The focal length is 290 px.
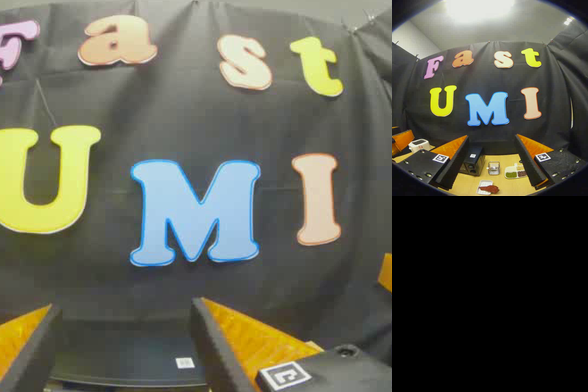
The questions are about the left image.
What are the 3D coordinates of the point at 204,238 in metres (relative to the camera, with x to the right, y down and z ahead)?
(0.025, 0.132, 0.776)

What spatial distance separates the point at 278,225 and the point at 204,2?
3.010 ft

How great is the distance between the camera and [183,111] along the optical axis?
79.1 centimetres

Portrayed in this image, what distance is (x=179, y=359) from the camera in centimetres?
48.5

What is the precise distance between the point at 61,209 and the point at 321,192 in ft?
2.513

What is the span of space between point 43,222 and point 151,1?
92.5 cm

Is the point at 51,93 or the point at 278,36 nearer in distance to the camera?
the point at 51,93

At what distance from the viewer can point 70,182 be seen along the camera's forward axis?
0.699 meters

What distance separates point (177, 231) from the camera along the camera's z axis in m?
0.761

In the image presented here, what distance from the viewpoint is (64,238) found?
0.693 m

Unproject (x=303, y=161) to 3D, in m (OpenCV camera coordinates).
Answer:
(0.334, -0.110, 0.830)

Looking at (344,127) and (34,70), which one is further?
(344,127)

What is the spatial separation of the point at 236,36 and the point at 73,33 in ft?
1.809

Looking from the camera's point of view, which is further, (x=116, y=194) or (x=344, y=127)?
(x=344, y=127)

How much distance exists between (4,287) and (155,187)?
55.3cm

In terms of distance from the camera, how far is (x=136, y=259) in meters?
0.736

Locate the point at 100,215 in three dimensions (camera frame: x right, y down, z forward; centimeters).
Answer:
(-24.9, 6.1, 72.0)

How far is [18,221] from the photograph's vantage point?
659 millimetres

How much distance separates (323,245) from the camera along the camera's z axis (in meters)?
0.843

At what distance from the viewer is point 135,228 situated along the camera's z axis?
74.2 centimetres

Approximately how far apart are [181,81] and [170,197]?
39.3cm
